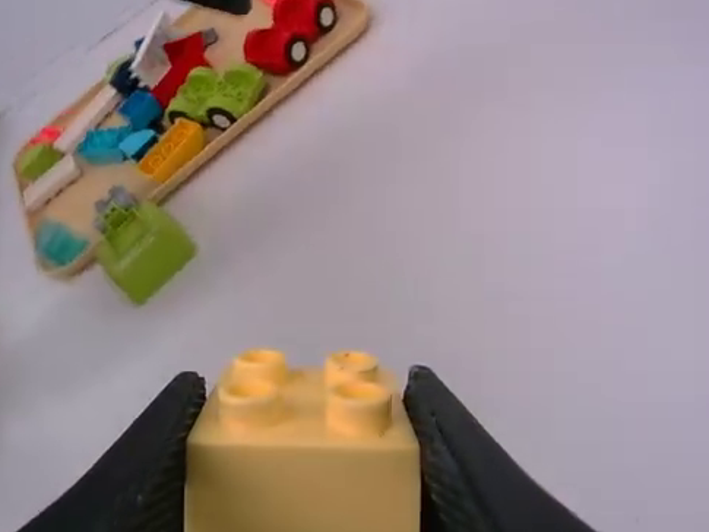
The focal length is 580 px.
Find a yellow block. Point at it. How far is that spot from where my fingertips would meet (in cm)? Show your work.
Where the fingertips would meet: pixel (302, 401), depth ≈ 9.5 cm
Yellow block: pixel (303, 455), depth ≈ 7.3 cm
Forward = object depth − fingertip depth = 7.3 − 9.5 = -2.2 cm
Right of the fingertips ≈ 0.0 cm
Down from the fingertips ≈ -0.1 cm
Straight-line distance = √(forward² + right² + down²) = √((-2.2)² + 0.0² + (-0.1)²) = 2.2 cm
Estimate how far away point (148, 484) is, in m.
0.06
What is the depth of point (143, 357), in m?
0.40
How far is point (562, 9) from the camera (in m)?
0.42
